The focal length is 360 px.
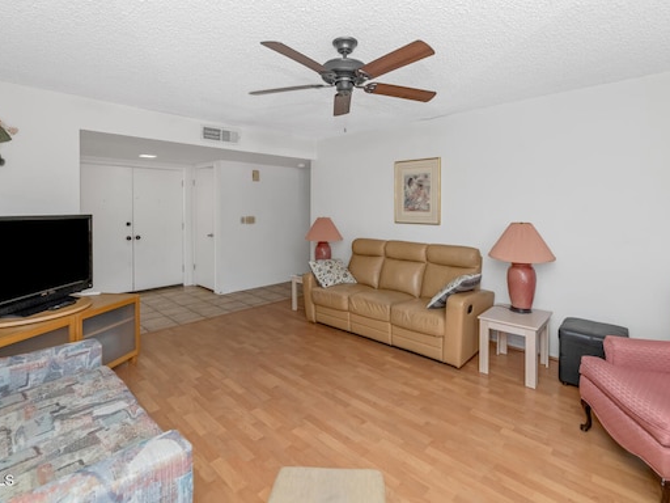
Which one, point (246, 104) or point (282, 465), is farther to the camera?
point (246, 104)

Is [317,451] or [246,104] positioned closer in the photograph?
[317,451]

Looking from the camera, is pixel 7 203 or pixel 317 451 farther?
pixel 7 203

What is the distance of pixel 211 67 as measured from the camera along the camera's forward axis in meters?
2.59

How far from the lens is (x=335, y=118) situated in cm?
407

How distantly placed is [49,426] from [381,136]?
4109 mm

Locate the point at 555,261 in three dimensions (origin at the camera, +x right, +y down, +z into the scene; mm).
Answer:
(2018, 90, 3206)

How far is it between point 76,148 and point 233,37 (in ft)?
6.99

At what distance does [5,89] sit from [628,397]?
15.5 ft

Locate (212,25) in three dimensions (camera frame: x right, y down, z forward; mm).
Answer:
(-674, -1249, 2008)

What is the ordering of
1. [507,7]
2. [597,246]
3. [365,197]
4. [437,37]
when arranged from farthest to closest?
[365,197], [597,246], [437,37], [507,7]

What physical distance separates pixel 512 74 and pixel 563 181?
1103 millimetres

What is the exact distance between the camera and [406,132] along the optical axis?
4255mm

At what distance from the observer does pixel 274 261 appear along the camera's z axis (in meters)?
6.52

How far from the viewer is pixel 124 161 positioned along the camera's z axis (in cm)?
547

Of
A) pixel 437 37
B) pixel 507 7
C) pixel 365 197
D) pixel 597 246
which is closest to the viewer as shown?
pixel 507 7

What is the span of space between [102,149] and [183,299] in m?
2.28

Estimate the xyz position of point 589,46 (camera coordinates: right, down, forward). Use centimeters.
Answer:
(160, -129, 220)

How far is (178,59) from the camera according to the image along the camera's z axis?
248 centimetres

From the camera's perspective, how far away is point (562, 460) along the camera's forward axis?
1.90m

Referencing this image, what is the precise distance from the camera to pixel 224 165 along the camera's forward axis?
222 inches

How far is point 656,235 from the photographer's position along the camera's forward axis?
2.70 metres

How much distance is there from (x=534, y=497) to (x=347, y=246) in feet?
12.3
